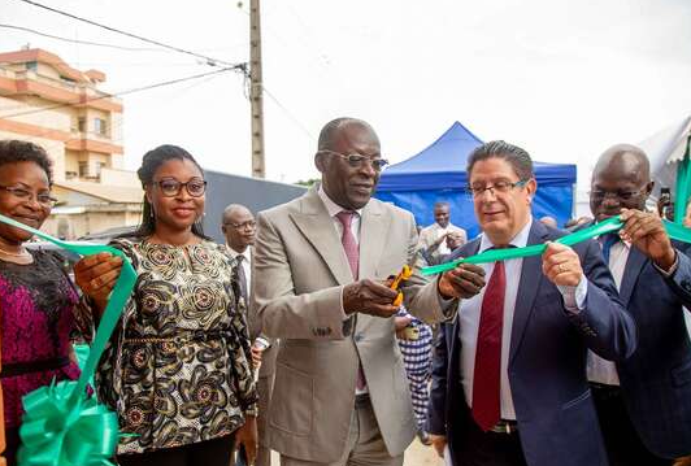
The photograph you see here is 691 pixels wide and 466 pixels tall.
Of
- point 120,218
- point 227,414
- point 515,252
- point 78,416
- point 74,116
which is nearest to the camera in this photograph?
point 78,416

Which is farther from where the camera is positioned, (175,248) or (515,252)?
(175,248)

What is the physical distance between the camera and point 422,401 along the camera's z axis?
4552 millimetres

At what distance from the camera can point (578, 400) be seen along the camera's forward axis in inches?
83.8

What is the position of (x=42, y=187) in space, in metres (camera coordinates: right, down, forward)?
(-1.33, -0.20, 2.18)

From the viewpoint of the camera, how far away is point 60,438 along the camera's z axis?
4.63ft

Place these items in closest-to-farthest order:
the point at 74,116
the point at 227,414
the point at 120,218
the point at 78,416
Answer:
1. the point at 78,416
2. the point at 227,414
3. the point at 120,218
4. the point at 74,116

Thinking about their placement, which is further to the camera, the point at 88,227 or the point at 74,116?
the point at 74,116

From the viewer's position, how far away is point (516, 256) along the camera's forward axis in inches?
78.2

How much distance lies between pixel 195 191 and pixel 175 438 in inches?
44.1

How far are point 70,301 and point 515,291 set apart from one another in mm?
1948

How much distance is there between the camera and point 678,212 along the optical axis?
7911 millimetres

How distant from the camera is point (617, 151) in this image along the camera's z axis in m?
2.65

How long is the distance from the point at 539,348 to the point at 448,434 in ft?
2.17

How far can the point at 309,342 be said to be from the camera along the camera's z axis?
2.29m

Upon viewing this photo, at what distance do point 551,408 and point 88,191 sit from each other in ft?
110

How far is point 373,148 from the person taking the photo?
2392mm

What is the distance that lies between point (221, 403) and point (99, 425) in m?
0.82

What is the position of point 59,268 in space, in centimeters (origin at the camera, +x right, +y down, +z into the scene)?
(-132, 16, 230)

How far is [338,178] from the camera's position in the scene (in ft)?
7.82

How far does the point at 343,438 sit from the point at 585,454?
1023mm

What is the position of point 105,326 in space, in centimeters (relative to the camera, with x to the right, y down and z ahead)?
(-74, 29, 154)

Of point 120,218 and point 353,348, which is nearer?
point 353,348
